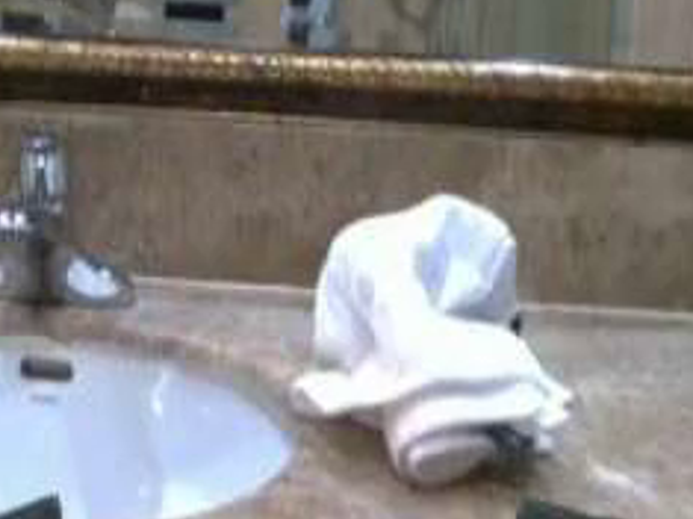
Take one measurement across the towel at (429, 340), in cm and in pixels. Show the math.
Actual size ≈ 17.2 cm
Edges: (293, 391), (517, 308)
Size in pixels = √((517 − 293)² + (391 − 308)²) = 239 px
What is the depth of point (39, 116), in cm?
92.6
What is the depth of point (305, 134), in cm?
91.6
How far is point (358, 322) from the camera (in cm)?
68.2
